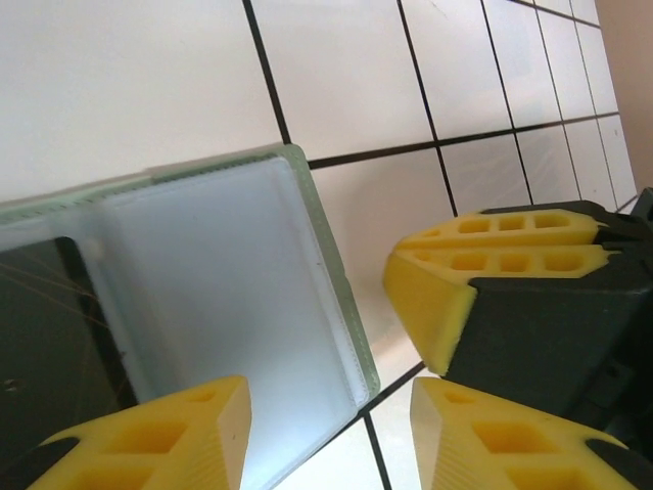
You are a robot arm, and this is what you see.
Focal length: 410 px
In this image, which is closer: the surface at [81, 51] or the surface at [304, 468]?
surface at [81, 51]
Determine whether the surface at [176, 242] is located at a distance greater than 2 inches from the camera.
yep
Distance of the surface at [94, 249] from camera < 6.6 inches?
yep
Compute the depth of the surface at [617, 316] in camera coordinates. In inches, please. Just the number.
3.6
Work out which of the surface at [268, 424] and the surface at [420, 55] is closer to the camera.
surface at [268, 424]
